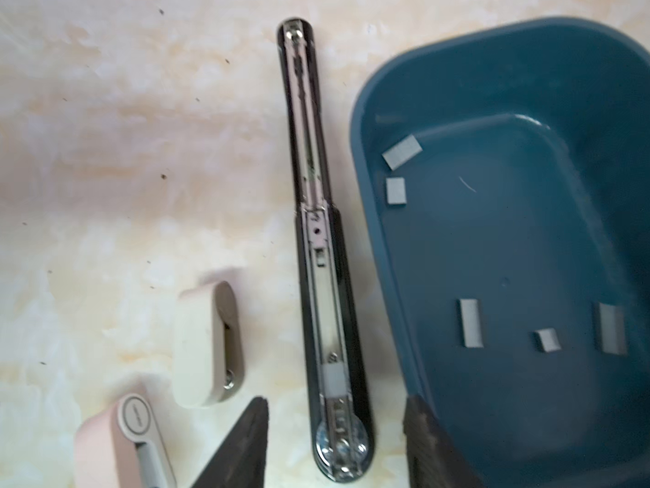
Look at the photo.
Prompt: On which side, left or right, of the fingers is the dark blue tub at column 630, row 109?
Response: Should be right.

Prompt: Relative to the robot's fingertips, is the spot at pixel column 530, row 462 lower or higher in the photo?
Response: The spot at pixel column 530, row 462 is lower in the photo.

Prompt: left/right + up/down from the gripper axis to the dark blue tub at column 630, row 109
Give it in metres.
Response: Go 0.165 m to the right and 0.071 m up.

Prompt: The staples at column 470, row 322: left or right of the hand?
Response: right

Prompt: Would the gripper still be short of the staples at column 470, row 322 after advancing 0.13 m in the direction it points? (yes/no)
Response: no

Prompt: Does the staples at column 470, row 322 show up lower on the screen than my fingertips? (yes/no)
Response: No.

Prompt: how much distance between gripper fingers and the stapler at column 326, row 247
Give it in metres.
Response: 0.100 m in a straight line.

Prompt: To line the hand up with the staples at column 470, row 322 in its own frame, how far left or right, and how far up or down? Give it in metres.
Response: To line the gripper up with the staples at column 470, row 322 in its own frame, it should move 0.085 m to the right and 0.041 m down.

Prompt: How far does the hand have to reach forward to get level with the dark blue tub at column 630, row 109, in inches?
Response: Roughly 4.6 in.

